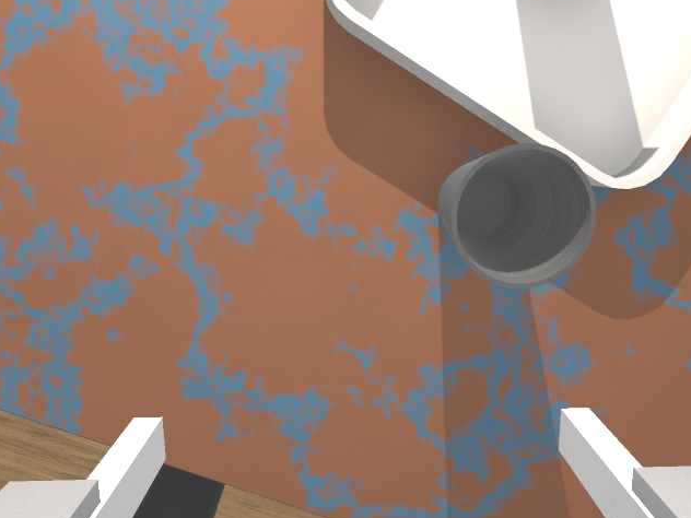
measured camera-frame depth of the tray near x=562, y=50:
0.405 m.
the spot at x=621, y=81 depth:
0.410 m.
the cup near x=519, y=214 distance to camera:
0.405 m.
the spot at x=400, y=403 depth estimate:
0.454 m.
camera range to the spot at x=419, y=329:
0.443 m.
